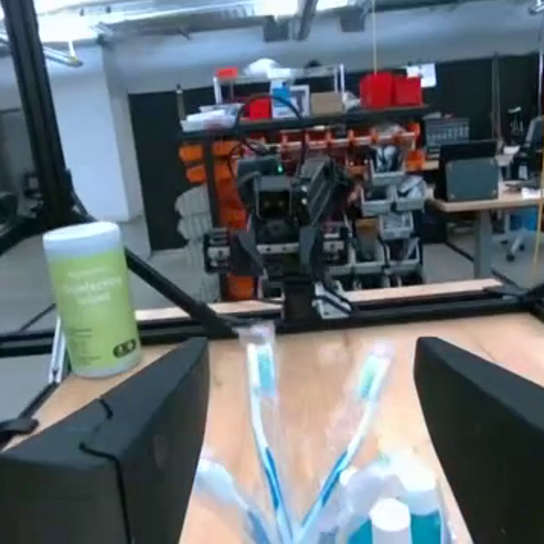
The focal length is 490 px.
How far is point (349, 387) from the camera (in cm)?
61.0
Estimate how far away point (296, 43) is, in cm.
493.0
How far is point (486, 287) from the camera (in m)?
0.835
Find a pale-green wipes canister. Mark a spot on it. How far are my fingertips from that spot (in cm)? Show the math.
Where the fingertips would meet: pixel (312, 355), depth: about 10.9 cm
Pale-green wipes canister: pixel (84, 247), depth: about 65.6 cm
Forward = object depth - fingertip depth = 65.6 - 10.9 = 54.7 cm
Right of the fingertips: about -25.2 cm
Down from the fingertips: about -5.0 cm
Distance = sqrt(forward^2 + right^2 + down^2) = sqrt(54.7^2 + (-25.2)^2 + (-5.0)^2) = 60.4 cm
